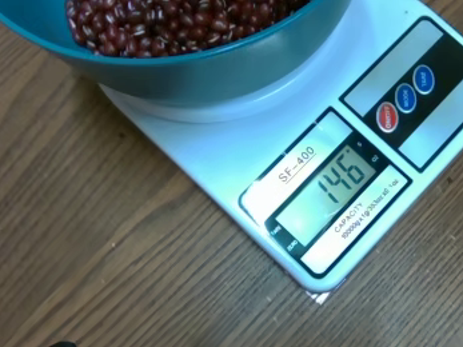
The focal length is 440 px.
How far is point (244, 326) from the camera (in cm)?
21.4
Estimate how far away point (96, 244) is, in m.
0.23
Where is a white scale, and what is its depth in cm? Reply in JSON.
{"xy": [315, 155], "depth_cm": 21.4}
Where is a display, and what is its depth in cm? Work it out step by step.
Location: (330, 188)
Opposite edges: (289, 231), (360, 157)
Apparent size = √((360 − 289)² + (231 − 157)²) = 103 px
True size ≈ 5.1 cm
Depth = focal length × true size / apparent size = 440 × 5.1 / 103 = 21.8 cm
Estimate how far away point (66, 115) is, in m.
0.25
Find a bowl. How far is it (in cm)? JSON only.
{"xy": [206, 78], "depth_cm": 15.6}
